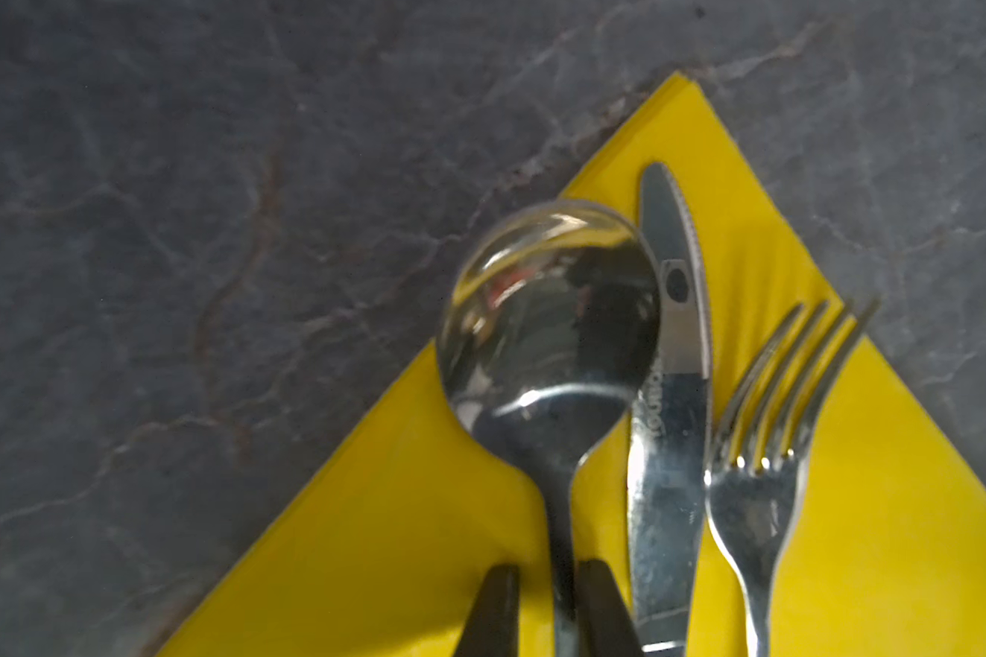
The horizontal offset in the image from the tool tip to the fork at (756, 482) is 0.04 metres to the right.
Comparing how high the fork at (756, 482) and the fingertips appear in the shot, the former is higher.
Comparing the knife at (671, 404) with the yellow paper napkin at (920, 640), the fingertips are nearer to the knife.
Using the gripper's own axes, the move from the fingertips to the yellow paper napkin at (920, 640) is 0.10 metres to the right, 0.04 metres down and 0.01 metres forward.
